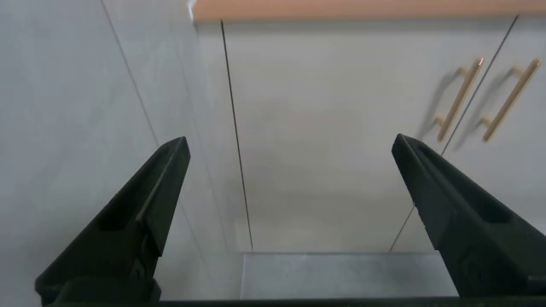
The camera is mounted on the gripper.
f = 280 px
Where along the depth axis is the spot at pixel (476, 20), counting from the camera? 339 millimetres.
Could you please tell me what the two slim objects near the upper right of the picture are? They are bar-shaped, brass-coloured handles.
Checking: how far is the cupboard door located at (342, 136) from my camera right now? 463 millimetres.
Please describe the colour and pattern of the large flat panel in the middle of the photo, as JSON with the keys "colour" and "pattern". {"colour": "white", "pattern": "plain"}
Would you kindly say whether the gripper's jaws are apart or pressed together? The gripper's jaws are apart.
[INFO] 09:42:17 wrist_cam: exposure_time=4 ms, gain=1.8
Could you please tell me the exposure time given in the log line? The exposure time in the log line is 4 ms.
